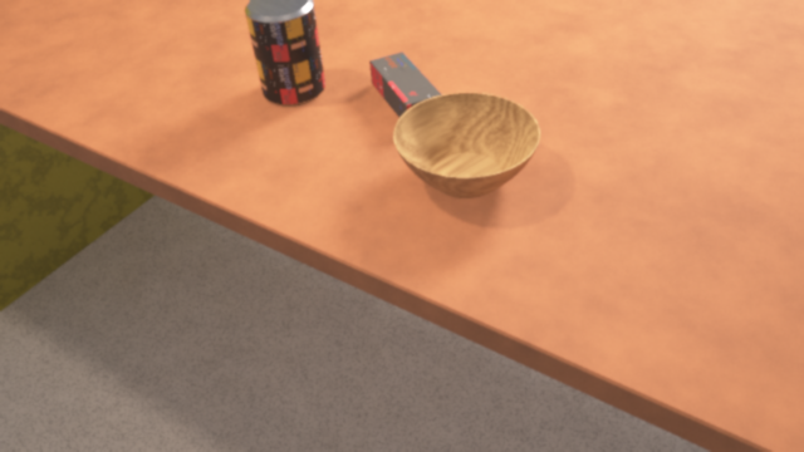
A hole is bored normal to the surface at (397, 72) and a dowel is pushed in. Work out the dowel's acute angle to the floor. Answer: 90 degrees.
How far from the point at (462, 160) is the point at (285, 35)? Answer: 0.230 metres.
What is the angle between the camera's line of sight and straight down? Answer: 47 degrees.
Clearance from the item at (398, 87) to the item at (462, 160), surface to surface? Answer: 0.036 metres.
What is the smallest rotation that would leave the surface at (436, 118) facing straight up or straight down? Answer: 60 degrees.
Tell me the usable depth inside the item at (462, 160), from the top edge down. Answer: 0.051 metres.
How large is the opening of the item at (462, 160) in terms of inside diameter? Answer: 0.134 metres.
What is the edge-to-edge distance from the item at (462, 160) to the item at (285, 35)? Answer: 0.152 metres.
